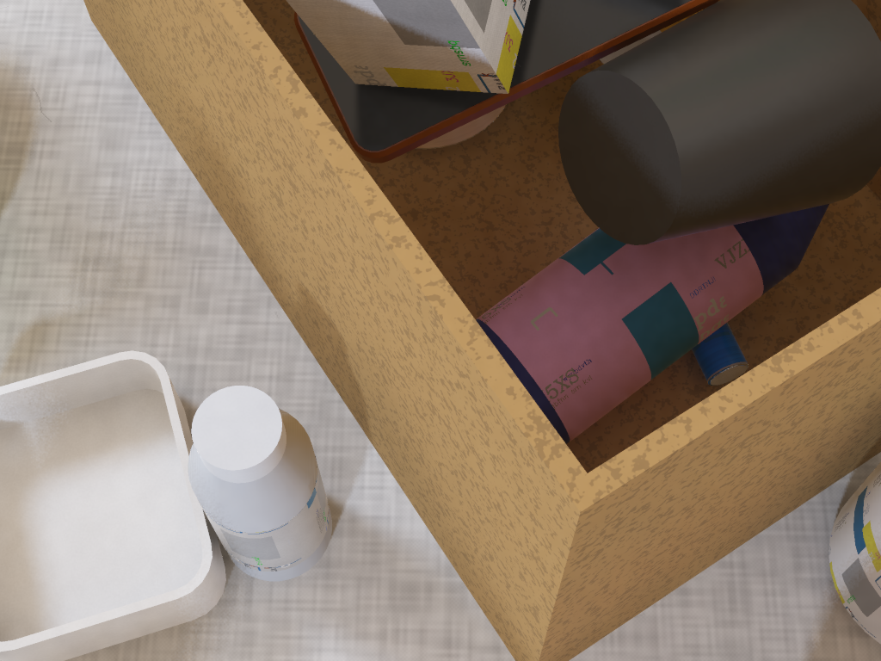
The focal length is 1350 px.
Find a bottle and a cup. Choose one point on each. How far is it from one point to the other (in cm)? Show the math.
Bottle: at (259, 484), depth ≈ 45.5 cm
Cup: at (727, 120), depth ≈ 42.4 cm
Offset in the image plane ≈ 19.2 cm
Depth offset = 45.5 - 42.4 = 3.1 cm
Distance = sqrt(offset in the image plane^2 + depth offset^2) = sqrt(19.2^2 + 3.1^2) = 19.4 cm
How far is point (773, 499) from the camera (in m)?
0.490
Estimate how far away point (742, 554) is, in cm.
54.0
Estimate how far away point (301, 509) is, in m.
0.480
